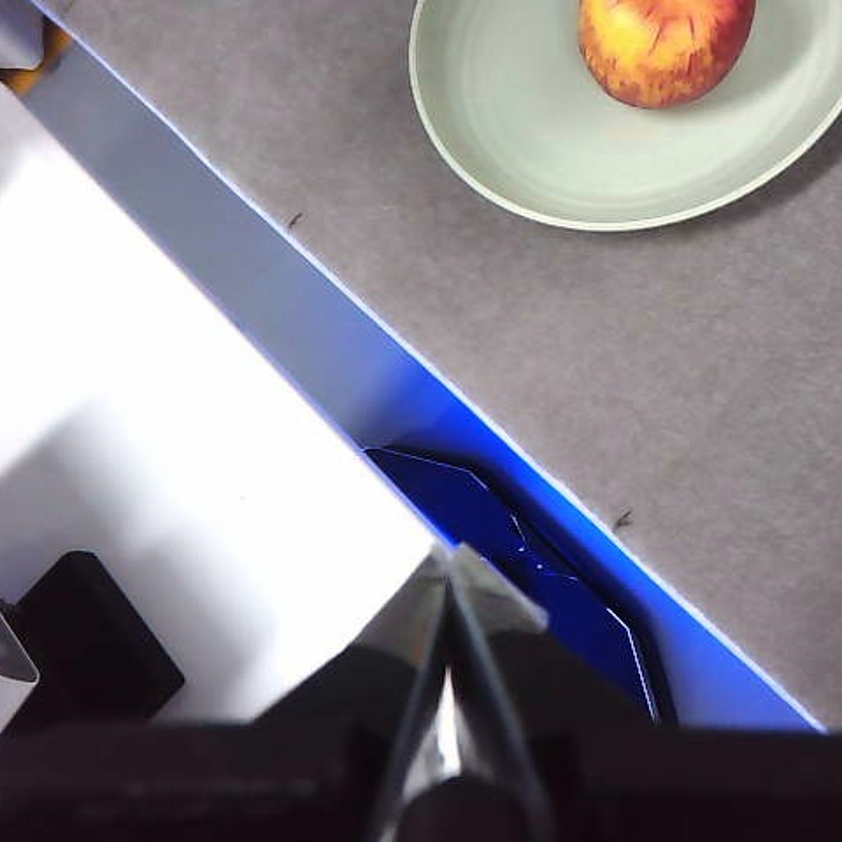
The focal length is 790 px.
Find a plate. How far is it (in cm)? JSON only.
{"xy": [513, 106], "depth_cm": 37.6}
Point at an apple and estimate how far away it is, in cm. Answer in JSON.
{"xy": [656, 53], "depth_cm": 30.5}
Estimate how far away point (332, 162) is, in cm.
40.0
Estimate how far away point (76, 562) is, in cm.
38.5
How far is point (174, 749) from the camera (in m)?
0.06
